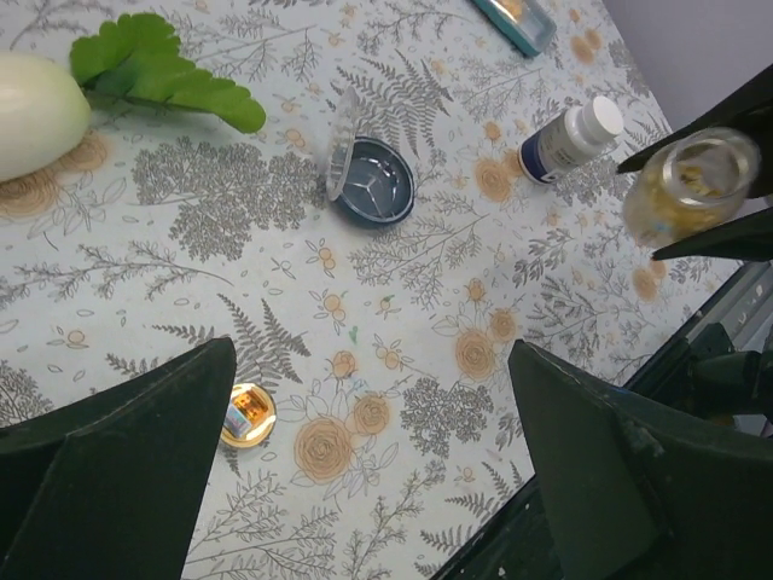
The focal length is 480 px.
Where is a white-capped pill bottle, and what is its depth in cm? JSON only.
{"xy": [570, 138], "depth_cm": 41.9}
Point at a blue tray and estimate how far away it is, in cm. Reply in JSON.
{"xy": [518, 22], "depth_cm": 50.7}
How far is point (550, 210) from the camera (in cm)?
47.5
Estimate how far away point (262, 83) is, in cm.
35.7
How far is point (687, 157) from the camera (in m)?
0.242
